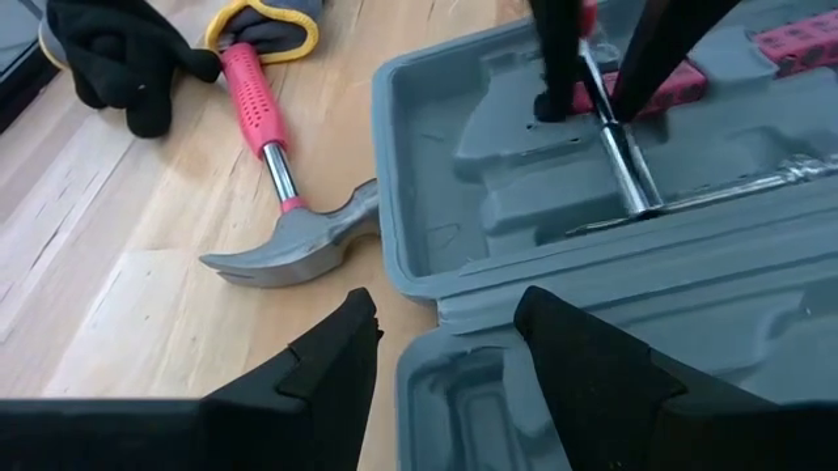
Gripper aimed at the red-handled hammer at <254, 105>, within 43 millimetres? Return a boolean. Answer: false
Along the gripper's pointing direction, how far is the fingertip plane from the red-handled hammer at <254, 105>? Roughly is fine. Answer: approx. 115 millimetres
